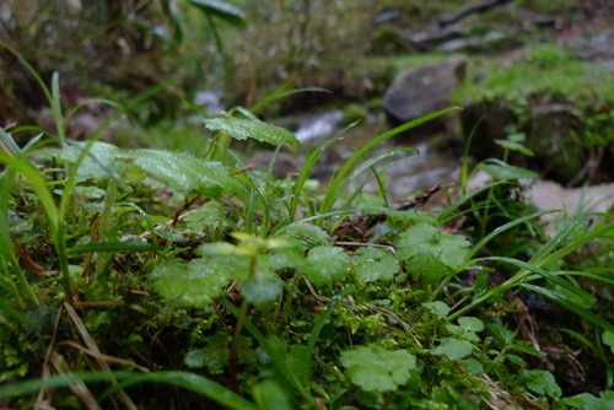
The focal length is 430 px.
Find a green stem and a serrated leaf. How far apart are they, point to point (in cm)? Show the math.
Green stem: at (240, 328), depth ≈ 15.7 cm
Serrated leaf: at (155, 168), depth ≈ 15.5 cm
Gap in the image plane ≈ 6.6 cm
Depth gap = 15.7 − 15.5 = 0.2 cm
Distance = √(gap in the image plane² + depth gap²) = √(6.6² + 0.2²) = 6.6 cm
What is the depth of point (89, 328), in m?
0.166
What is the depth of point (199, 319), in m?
0.184
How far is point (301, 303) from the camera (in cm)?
21.2
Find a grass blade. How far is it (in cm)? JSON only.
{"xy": [365, 150], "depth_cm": 23.2}
